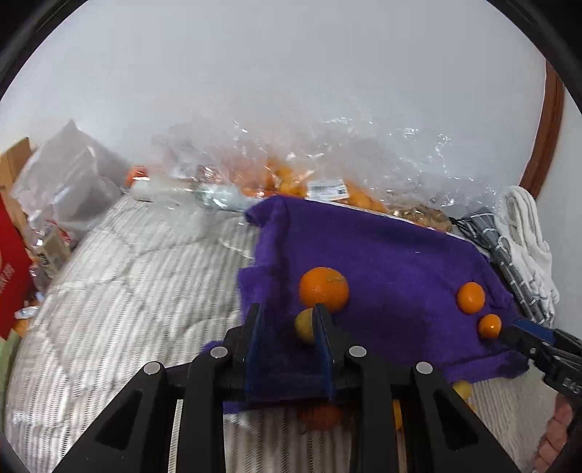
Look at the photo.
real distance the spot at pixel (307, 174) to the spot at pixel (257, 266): 0.196 m.
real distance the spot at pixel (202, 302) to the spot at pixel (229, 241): 0.084 m.
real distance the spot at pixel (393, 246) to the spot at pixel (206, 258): 0.229 m.
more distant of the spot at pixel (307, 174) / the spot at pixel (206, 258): The spot at pixel (307, 174).
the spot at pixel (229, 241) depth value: 0.239 m.
